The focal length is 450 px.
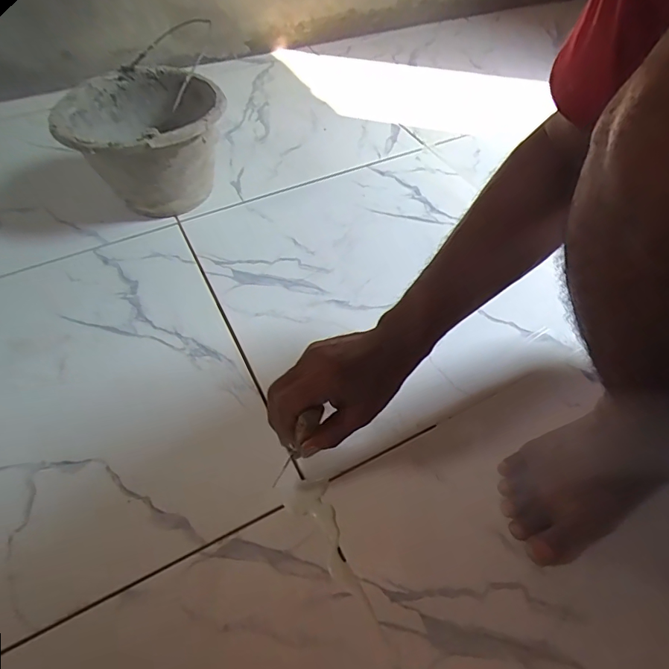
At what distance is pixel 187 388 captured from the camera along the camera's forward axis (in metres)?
0.556

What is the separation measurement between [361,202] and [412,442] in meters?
0.450

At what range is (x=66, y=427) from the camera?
20.42 inches

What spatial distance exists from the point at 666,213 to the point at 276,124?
88.8 centimetres

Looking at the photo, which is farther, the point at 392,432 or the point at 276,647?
the point at 392,432

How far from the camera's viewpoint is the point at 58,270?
2.162 feet

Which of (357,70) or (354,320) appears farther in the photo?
(357,70)

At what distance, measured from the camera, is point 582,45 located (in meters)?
0.285

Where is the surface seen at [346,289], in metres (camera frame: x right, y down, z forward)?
(0.017, -0.066, 0.656)

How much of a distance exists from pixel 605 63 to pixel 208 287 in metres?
0.513

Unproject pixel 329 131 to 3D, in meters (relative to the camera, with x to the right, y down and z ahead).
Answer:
(-0.010, -0.419, 0.923)

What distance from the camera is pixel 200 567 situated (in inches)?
17.03

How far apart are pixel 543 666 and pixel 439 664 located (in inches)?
3.55

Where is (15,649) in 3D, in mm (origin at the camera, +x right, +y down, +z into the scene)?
(-280, 276, 392)

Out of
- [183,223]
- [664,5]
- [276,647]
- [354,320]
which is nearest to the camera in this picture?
[664,5]

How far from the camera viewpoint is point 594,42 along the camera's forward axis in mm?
274

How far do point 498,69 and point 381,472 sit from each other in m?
1.110

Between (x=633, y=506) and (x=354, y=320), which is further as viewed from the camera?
(x=354, y=320)

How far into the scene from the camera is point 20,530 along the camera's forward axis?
0.449 m

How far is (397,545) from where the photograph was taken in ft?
1.476

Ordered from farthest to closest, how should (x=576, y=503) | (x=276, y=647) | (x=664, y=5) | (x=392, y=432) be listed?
(x=392, y=432) > (x=576, y=503) > (x=276, y=647) > (x=664, y=5)

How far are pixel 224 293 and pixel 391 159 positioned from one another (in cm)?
44.9

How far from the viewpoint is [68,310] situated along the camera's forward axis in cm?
61.2
